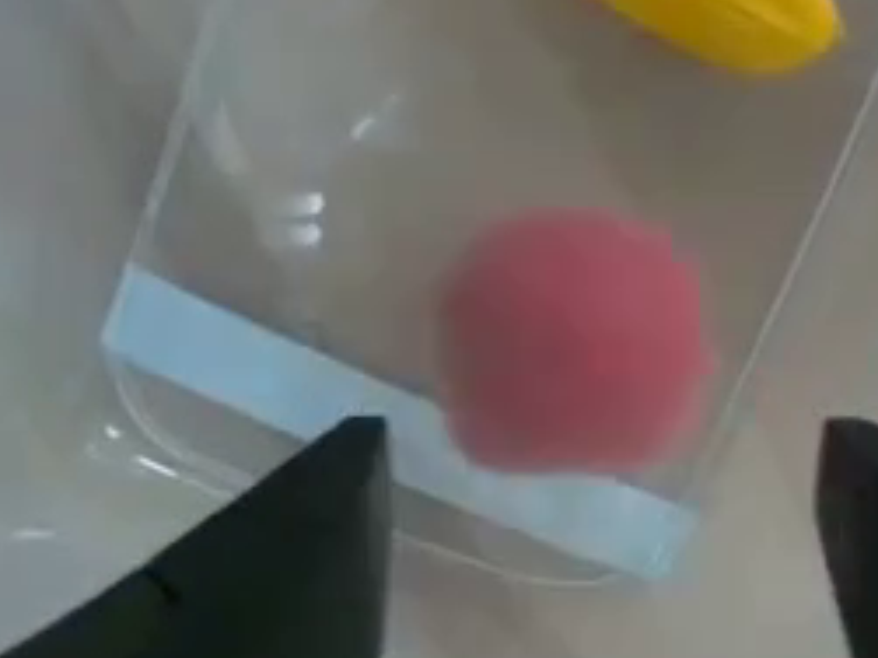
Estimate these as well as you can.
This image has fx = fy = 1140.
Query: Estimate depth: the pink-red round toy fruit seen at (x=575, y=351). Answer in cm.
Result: approximately 15.1 cm
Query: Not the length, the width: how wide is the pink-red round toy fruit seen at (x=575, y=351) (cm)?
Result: approximately 3.5 cm
